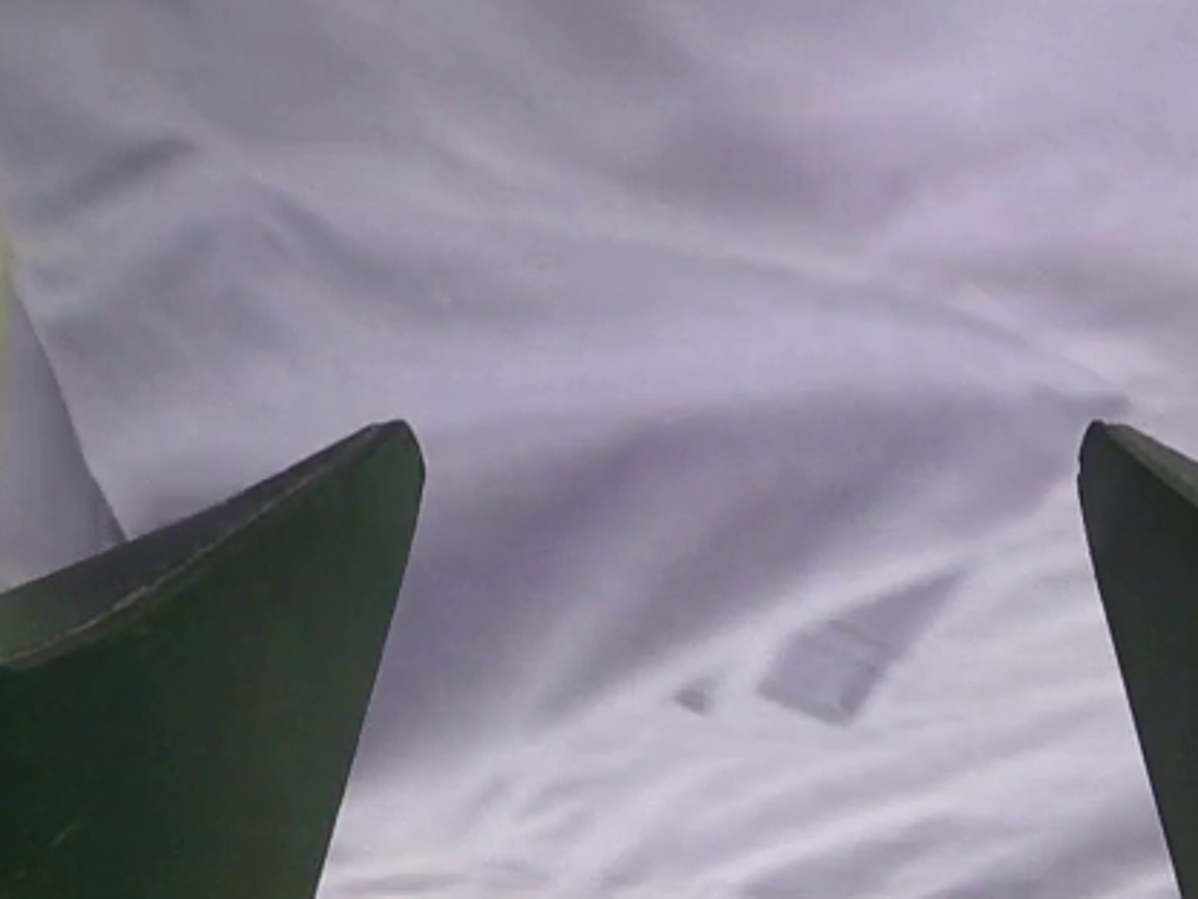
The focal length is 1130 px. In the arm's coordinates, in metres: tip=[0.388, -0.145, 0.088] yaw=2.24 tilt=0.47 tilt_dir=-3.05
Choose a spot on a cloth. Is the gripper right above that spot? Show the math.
Cloth: pixel (670, 61)
Where the gripper would land: (650, 246)
Error right in the picture ≈ 0.004 m
Error up in the picture ≈ 0.035 m
Picture right, in the arm's axes = (cos(yaw), sin(yaw)) = (cos(2.24), sin(2.24)) = (-0.620, 0.784)
Picture up, in the arm's axes = (-sin(yaw), cos(yaw)) = (-0.784, -0.620)
Move = error right × picture right + error up × picture up = 0.004 × (-0.620, 0.784) + 0.035 × (-0.784, -0.620) = (-0.030, -0.019) m
Goal = tip + move = (0.388, -0.145) + (-0.030, -0.019) = (0.358, -0.164) m
Distance to move = √((-0.030)² + (-0.019)²) = 0.036 m
Lined up (within 0.02 m)? 0.036 ≥ 0.02, so no
